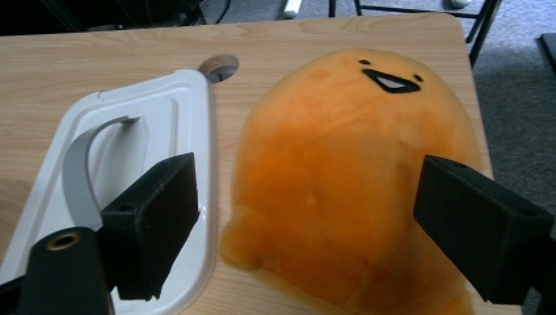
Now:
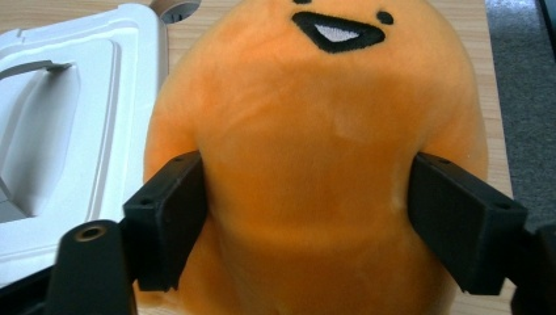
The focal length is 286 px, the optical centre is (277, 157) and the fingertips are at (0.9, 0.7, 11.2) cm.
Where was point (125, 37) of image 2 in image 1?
[181, 95]
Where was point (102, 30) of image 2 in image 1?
[163, 90]
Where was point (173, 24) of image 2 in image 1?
[218, 83]
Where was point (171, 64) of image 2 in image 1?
[217, 115]
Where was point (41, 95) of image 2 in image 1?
[117, 142]
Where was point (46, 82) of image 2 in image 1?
[121, 131]
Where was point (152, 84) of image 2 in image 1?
[205, 131]
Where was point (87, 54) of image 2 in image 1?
[151, 109]
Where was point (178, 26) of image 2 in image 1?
[222, 85]
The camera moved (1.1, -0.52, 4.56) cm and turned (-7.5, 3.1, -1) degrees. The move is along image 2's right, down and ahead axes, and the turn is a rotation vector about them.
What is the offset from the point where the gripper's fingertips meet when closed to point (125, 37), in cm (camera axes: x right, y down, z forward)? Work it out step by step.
Same point in image 1: (181, 95)
Lens distortion: small
With the camera's turn undone = (181, 95) rotated by (7.5, -3.1, 1) degrees = (161, 51)
Shift in x = 161 - 125 = 36 px
Pixels from centre = 161 - 277 = -116 px
Depth = (focal length * move right - pixels from centre * move ahead) / shift = (286 * 1.1 - (-116) * 4.56) / 36 = (314.6 - (-528.96)) / 36 = 843.56 / 36 = 23.4 cm
Right of the camera ≈ -12.6 cm
Down from the camera ≈ -9.9 cm
Offset = (right, down, depth) - fingertips = (-12.6, -9.9, 23.4) - (0.9, 0.7, 11.2) = (-13.5, -10.6, 12.2) cm
Would the fingertips close on that exact spot? no
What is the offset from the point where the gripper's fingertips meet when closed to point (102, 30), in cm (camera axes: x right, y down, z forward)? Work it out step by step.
Same point in image 1: (163, 90)
Lens distortion: small
With the camera's turn undone = (163, 90) rotated by (7.5, -3.1, 1) degrees = (141, 45)
Shift in x = 141 - 102 = 39 px
Pixels from centre = 141 - 277 = -136 px
Depth = (focal length * move right - pixels from centre * move ahead) / shift = (286 * 1.1 - (-136) * 4.56) / 39 = (314.6 - (-620.16)) / 39 = 934.76 / 39 = 24.0 cm
Right of the camera = (x - centre x) * depth / focal length = (102 - 277) * 24.0 / 286 = -14.7 cm
Down from the camera = (y - centre y) * depth / focal length = (30 - 157) * 24.0 / 286 = -10.7 cm
Offset = (right, down, depth) - fingertips = (-14.7, -10.7, 24.0) - (0.9, 0.7, 11.2) = (-15.6, -11.4, 12.8) cm
Would the fingertips close on that exact spot? no
